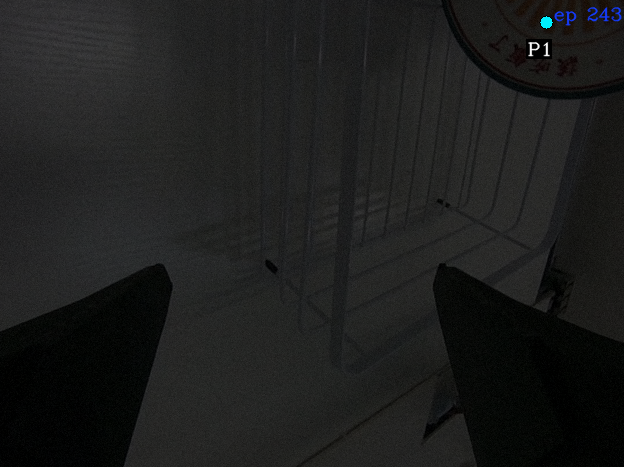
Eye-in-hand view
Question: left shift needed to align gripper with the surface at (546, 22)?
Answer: No.

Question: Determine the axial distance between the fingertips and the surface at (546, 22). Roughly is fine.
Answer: About 22 centimetres.

